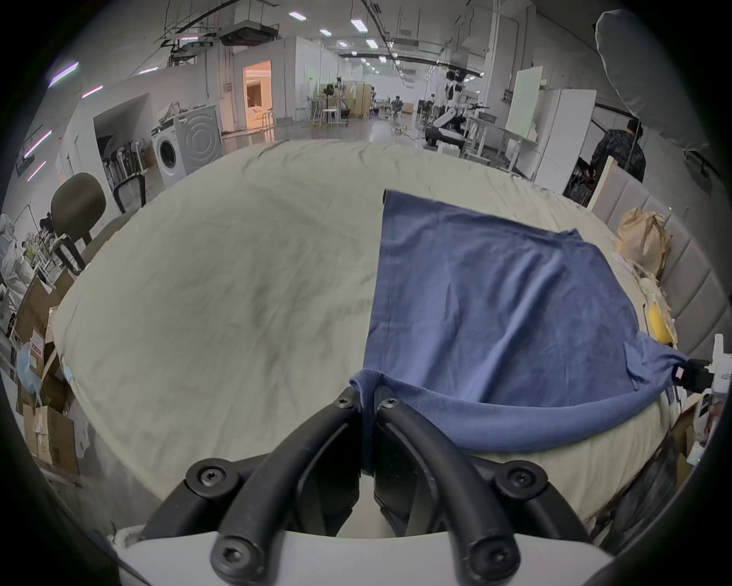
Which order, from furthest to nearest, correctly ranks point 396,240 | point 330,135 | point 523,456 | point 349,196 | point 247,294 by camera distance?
point 330,135
point 349,196
point 396,240
point 247,294
point 523,456

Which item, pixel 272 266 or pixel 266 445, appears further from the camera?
pixel 272 266

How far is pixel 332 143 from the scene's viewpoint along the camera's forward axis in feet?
2.448

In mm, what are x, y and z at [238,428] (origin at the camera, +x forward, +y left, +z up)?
(136, 106, -111)

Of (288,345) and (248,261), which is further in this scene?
(248,261)

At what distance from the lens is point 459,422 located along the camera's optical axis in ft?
0.408

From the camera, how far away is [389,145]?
30.62 inches

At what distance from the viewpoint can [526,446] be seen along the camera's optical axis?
0.118 m

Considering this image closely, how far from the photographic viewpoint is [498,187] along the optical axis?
575 mm

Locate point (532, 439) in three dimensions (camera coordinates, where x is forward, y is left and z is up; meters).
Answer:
(0.115, -0.135, -0.119)

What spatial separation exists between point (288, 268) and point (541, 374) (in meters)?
0.320

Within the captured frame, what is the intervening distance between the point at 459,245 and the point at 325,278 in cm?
20.0

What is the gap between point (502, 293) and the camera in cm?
24.5

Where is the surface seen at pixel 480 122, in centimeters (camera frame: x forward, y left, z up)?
(263.1, -196.8, 296.7)

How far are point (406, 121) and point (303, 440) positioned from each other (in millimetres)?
6452

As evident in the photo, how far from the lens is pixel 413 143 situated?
3.239 m

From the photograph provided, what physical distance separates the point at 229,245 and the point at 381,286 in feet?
0.769

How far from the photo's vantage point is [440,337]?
20.2cm

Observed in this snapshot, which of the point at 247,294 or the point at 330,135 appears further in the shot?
the point at 330,135

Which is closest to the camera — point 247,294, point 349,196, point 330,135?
point 247,294

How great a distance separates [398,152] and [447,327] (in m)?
0.755

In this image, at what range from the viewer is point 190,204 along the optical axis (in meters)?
0.380

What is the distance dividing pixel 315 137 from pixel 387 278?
4359 mm
